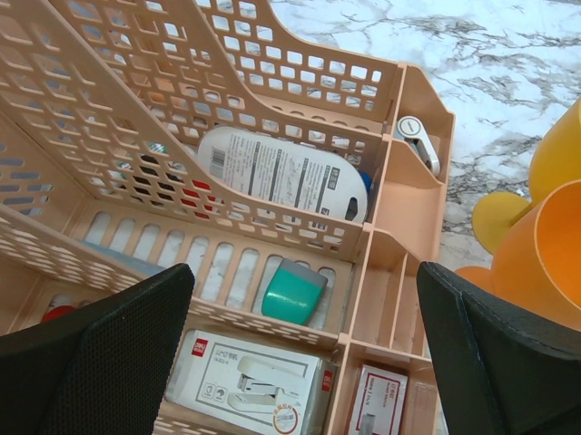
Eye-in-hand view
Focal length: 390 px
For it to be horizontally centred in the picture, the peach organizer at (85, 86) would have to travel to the right.
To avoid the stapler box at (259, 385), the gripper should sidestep right.
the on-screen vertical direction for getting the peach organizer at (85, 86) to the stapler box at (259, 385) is down
